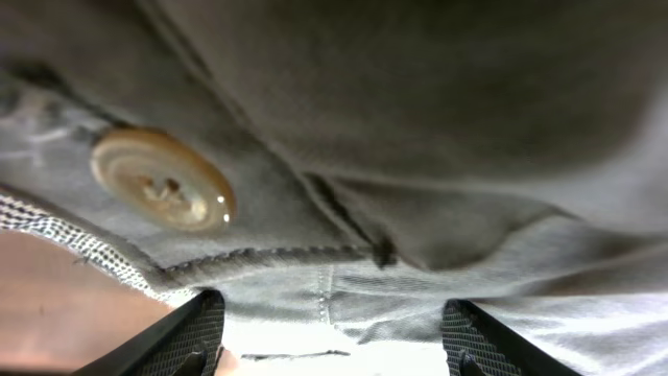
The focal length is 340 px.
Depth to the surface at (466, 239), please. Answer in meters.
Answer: Estimated at 0.074 m.
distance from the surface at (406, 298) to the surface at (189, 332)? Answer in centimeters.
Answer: Roughly 5.5 cm.
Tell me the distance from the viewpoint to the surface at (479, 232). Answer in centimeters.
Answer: It's about 7.2 cm away.
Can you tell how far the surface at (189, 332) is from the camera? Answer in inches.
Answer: Roughly 2.9 in.
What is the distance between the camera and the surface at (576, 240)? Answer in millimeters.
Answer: About 70 mm.
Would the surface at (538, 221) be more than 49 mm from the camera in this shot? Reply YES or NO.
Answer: YES
